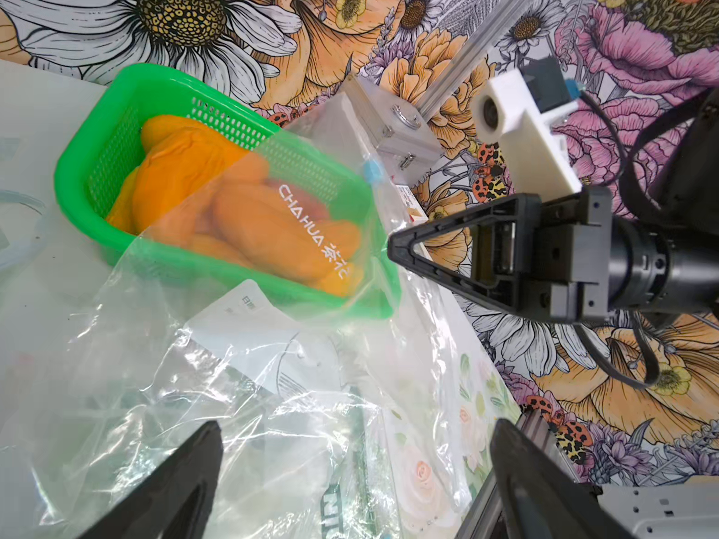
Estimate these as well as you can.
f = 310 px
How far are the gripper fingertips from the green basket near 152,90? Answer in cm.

Roughly 44.1 cm.

